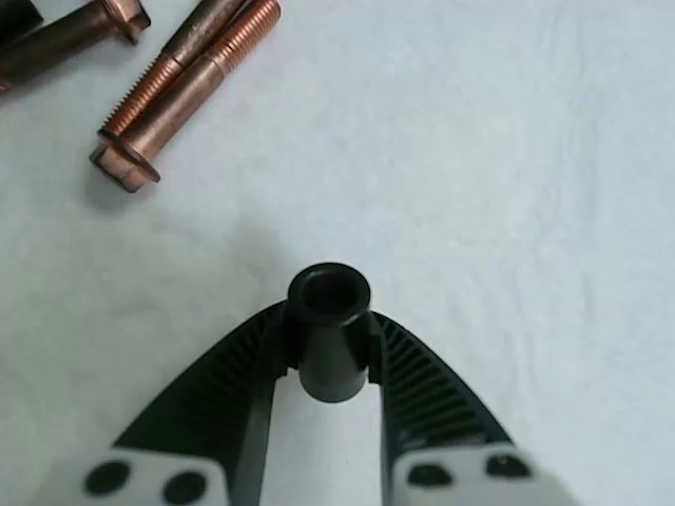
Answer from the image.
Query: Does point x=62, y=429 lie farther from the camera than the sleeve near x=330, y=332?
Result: yes
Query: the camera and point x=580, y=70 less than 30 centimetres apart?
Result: yes
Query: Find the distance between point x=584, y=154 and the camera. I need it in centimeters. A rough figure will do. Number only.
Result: 16
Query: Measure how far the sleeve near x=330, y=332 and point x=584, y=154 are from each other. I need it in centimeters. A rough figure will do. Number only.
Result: 11
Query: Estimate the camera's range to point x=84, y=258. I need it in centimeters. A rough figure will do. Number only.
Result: 14
